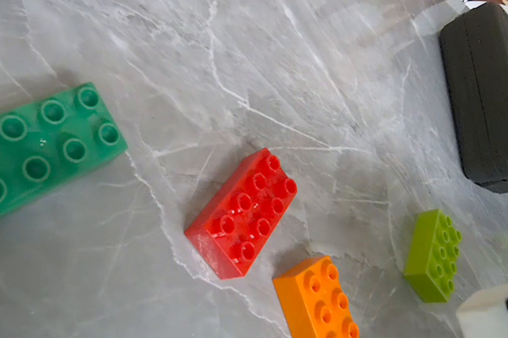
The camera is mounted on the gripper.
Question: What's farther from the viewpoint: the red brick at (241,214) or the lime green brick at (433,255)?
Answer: the lime green brick

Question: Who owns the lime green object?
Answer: Can't tell from the photo

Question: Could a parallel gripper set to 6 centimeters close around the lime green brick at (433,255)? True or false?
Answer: true

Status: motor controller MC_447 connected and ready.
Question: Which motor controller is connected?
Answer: The connected motor controller is MC_447.

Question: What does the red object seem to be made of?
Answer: Shiny plastic

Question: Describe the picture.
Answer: Several colourful studded toy bricks lie on a grey marbled surface, with a dark object in the upper right corner and part of a white one below it.

